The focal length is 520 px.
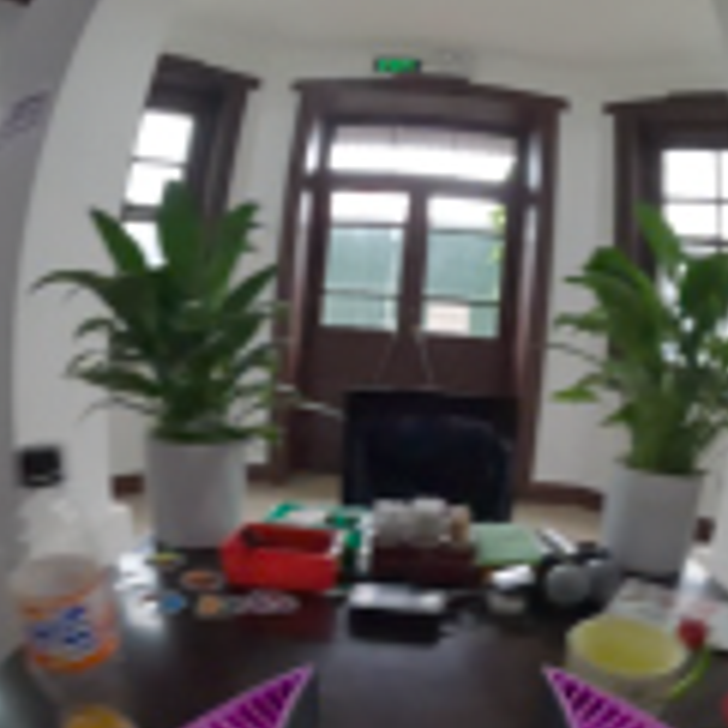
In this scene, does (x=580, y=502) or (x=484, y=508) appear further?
(x=580, y=502)

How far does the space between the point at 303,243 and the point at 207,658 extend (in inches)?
142.16

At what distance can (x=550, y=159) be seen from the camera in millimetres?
3409

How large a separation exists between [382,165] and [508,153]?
98.7 centimetres

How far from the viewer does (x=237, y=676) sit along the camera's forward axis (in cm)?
34.9

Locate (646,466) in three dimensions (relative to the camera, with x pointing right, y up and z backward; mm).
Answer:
(361, -120, -595)

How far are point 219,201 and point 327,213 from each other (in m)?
0.835

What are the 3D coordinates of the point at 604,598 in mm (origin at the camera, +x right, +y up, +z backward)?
(258, -246, -481)

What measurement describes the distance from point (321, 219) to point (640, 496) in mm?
3614

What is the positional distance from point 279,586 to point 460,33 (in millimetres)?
3704

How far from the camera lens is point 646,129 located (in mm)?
3295

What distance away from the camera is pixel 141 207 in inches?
134.30

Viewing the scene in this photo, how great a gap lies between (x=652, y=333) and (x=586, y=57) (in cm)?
353.2

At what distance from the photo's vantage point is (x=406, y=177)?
3.870m

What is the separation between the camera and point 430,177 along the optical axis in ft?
12.685

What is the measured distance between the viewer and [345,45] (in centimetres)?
338.4

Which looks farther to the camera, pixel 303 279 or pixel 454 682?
pixel 303 279

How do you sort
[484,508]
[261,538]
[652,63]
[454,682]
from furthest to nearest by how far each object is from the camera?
1. [652,63]
2. [484,508]
3. [261,538]
4. [454,682]

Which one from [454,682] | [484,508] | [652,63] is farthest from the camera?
[652,63]

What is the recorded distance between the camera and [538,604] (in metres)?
0.491

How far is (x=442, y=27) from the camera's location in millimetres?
3023

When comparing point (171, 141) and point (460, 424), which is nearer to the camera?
point (460, 424)

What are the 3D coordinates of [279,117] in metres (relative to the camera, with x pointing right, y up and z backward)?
(-0.647, 1.831, -3.517)
